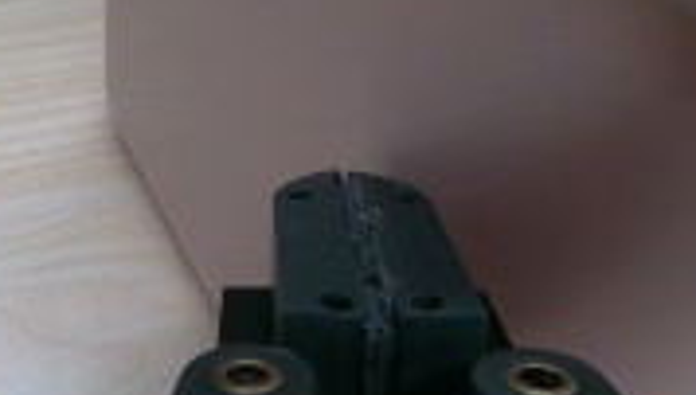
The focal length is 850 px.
The camera sees the pink wall at (619,68) at a depth of 2.9 in.
By my estimate, the point at (279,25) is 4.5 in from the camera.
Along the camera's viewing axis, the point at (228,205) is 6.4 in out.
Comparing how far the point at (612,260) and the point at (260,221) are from the camera, the nearer is the point at (612,260).
When the point at (33,212) and the point at (267,354) are compared by distance to the camera, the closer is the point at (267,354).
